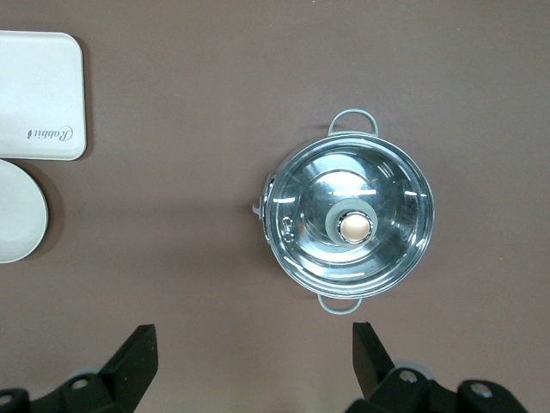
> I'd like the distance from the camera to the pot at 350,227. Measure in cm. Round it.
43 cm
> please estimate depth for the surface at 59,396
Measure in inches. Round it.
4 in
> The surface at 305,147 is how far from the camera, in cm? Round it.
47 cm
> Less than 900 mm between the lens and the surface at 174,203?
yep
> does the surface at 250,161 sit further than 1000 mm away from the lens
nope
